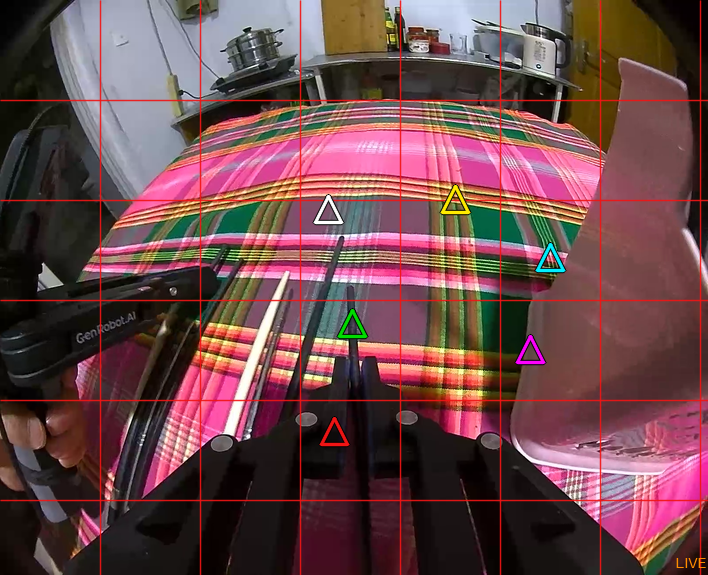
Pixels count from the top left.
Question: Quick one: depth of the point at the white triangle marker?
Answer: 19.5 cm

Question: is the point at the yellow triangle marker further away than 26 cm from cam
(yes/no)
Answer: No

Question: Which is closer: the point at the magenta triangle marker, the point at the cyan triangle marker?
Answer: The point at the magenta triangle marker

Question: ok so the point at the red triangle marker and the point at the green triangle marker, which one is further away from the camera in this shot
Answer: The point at the green triangle marker

